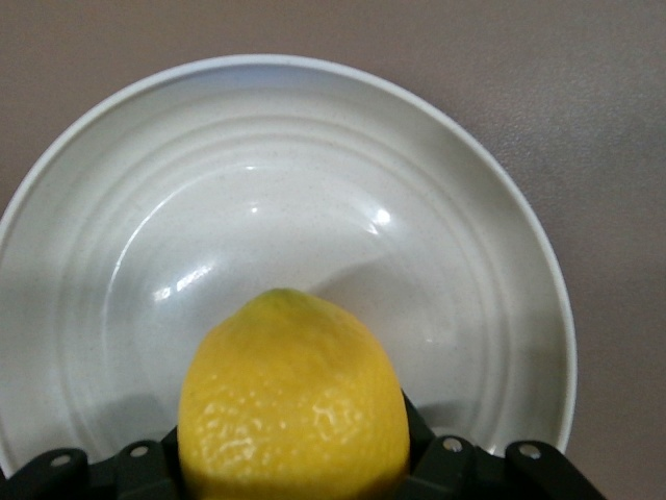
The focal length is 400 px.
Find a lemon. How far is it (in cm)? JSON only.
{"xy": [292, 414], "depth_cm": 9.2}
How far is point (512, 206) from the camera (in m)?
0.12
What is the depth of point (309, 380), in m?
0.10
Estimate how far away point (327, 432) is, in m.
0.09
